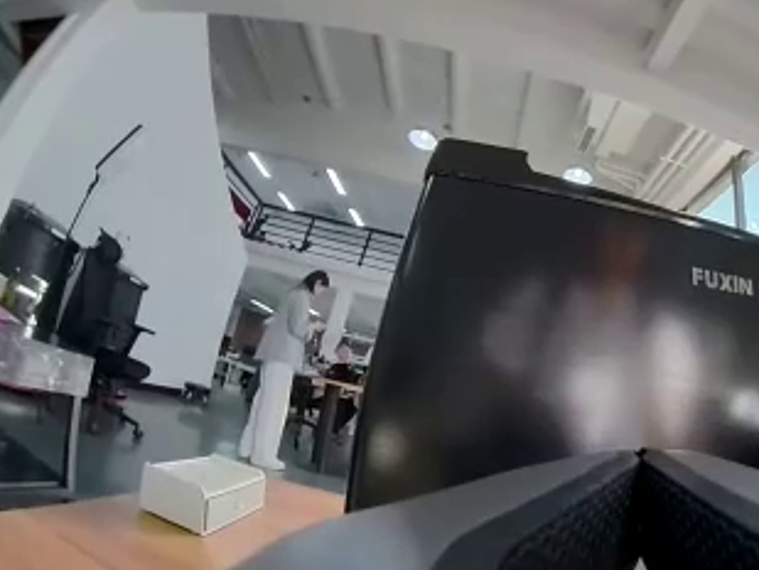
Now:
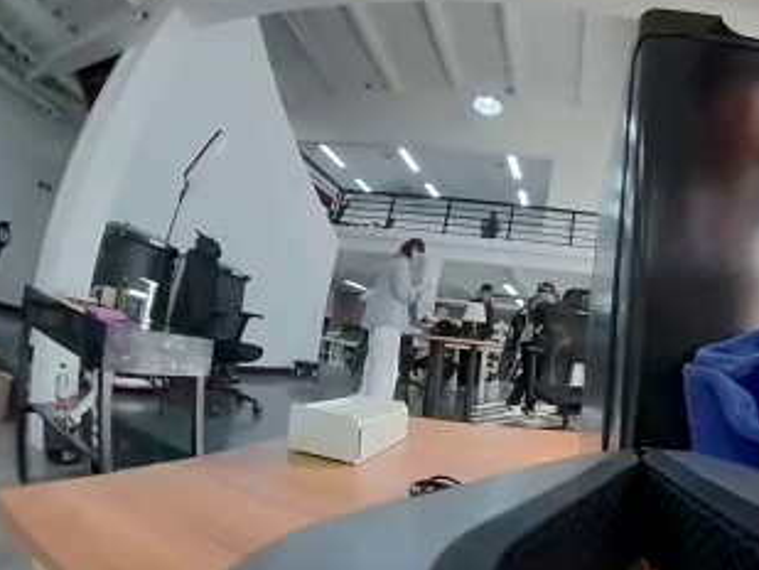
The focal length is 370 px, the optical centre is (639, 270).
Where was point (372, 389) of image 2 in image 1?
[257, 430]
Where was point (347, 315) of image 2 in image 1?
[250, 337]
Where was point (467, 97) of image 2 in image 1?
[404, 127]
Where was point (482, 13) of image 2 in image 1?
[434, 56]
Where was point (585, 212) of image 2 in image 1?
hidden
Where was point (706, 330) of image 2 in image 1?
hidden
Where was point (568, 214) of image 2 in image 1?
hidden
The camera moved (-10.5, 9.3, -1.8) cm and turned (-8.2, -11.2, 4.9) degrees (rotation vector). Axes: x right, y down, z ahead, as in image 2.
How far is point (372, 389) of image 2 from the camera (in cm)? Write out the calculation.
Same point in image 1: (257, 430)
Lens distortion: too large to triangulate
Depth: about 250.4 cm
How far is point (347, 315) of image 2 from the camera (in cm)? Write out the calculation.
Same point in image 1: (250, 337)
Lens distortion: too large to triangulate
Depth: about 586.4 cm
